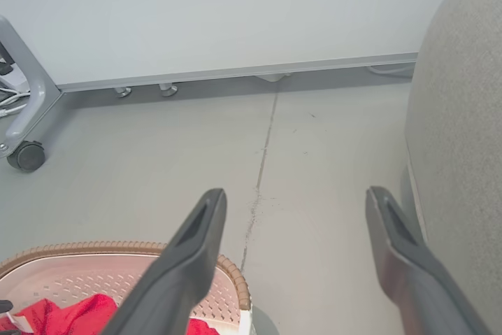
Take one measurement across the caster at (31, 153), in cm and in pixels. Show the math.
True size ~ 6.4 cm
Endpoints: (16, 168), (41, 144)
Apparent size = sqrt((41 - 16)**2 + (168 - 144)**2) = 35 px
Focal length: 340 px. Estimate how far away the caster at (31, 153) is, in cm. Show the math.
Distance = focal length * true size / apparent size = 340 * 6.4 / 35 = 62.2 cm
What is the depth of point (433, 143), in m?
0.303
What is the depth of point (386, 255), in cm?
8.2
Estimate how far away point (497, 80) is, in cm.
21.1
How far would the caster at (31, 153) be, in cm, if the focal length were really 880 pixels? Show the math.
Distance = focal length * true size / apparent size = 880 * 6.4 / 35 = 160.9 cm
